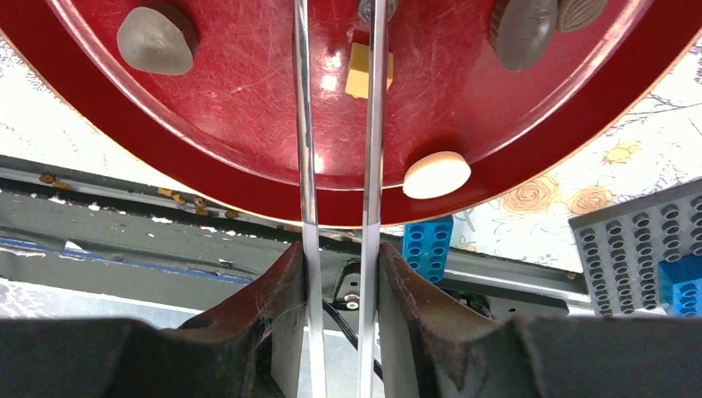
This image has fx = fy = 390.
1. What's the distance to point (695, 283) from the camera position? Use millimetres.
268 millimetres.
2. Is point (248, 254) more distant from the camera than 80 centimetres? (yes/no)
No.
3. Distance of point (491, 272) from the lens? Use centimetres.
32.0 centimetres.
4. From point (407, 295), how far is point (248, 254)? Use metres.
0.240 metres.
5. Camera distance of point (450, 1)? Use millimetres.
174 millimetres.
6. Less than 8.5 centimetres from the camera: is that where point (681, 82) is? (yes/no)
No.
